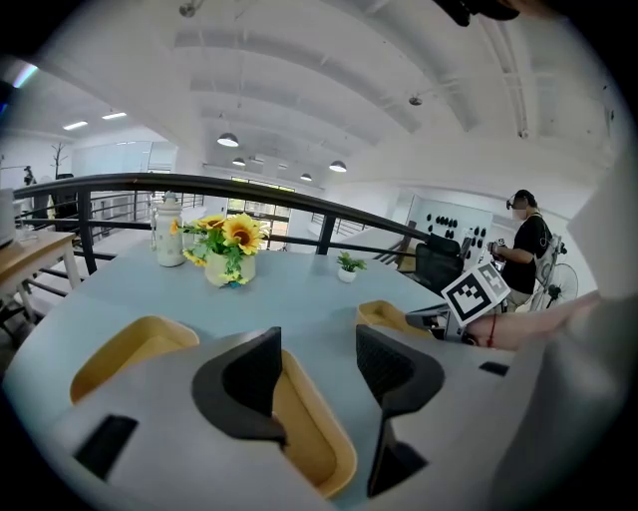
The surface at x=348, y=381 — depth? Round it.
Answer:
Somewhere near 18 cm.
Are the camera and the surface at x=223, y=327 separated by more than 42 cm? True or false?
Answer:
False
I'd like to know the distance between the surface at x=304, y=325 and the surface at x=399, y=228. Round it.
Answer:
About 106 cm.
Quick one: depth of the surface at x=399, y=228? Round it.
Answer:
Around 106 cm.
